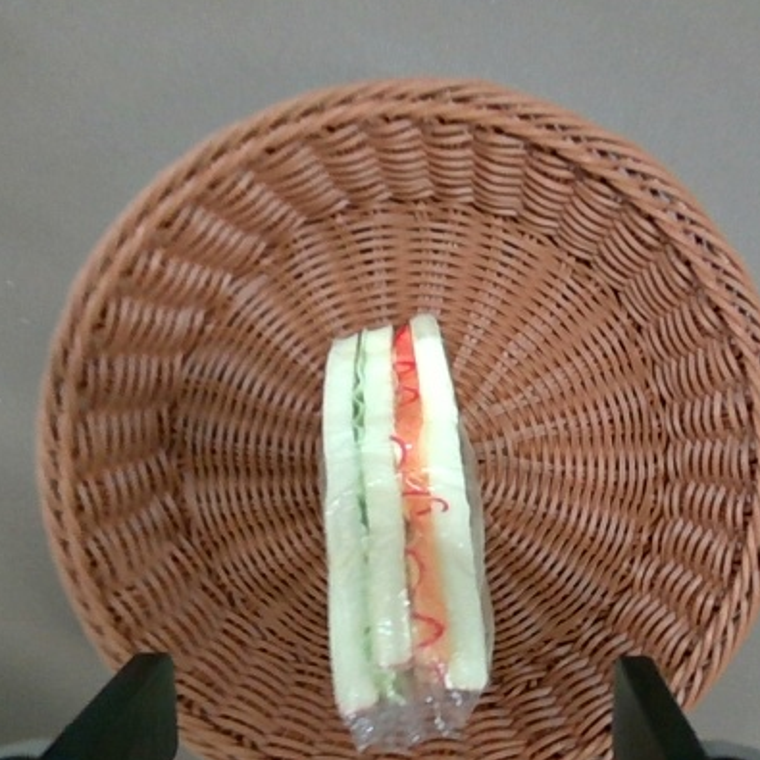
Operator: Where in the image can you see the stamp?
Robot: not in the image
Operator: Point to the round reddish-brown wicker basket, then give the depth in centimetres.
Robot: column 162, row 343, 31.1 centimetres
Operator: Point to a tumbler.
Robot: not in this picture
